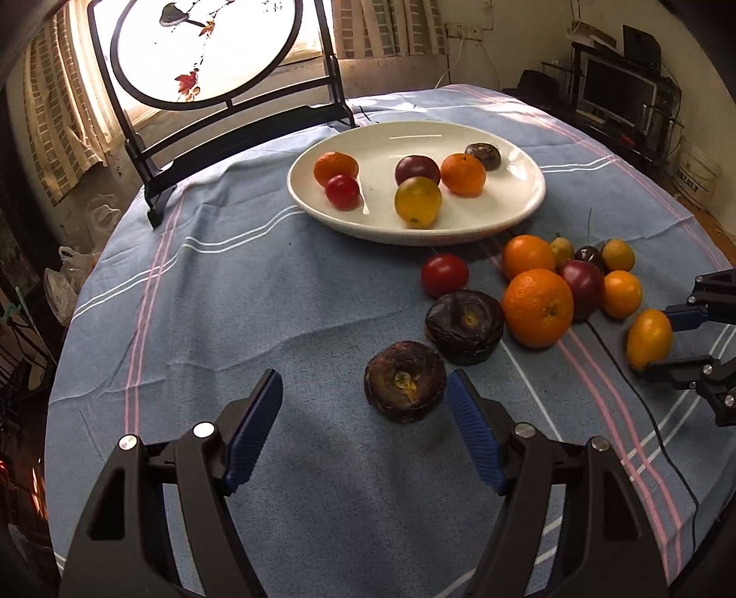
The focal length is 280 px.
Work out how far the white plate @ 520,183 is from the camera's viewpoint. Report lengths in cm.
23.9

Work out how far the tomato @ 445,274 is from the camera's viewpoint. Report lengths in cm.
16.8

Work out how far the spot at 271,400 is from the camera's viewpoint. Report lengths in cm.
10.1

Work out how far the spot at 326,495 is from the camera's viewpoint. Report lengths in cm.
11.3

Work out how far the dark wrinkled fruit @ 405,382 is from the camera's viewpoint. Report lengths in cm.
13.1

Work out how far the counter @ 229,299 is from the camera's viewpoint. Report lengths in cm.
20.3

